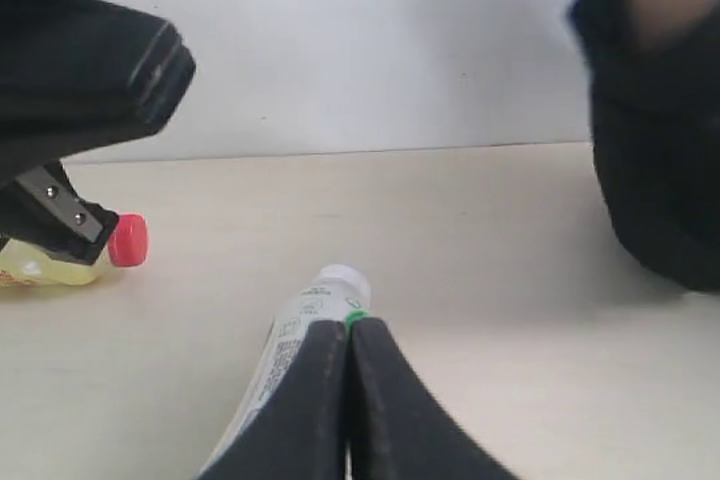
**Would a 200 mm advance of the TCP along its approach vector fall short of the red cap at (130, 240)? Reply YES or NO.**
YES

**Along the gripper's pointing direction, how far is the fingertip plane from the milky-white bottle at (288, 338)? Reply in plain English.**
The milky-white bottle at (288, 338): 197 mm.

**Which way should the end effector shift to line up with the red cap at (130, 240), left or right? Reply in plain English.**
Should be left.

**Compute the lateral displacement of the milky-white bottle at (288, 338) from the center of the fingertips. Reply in plain English.**
Close to 26 mm to the left.

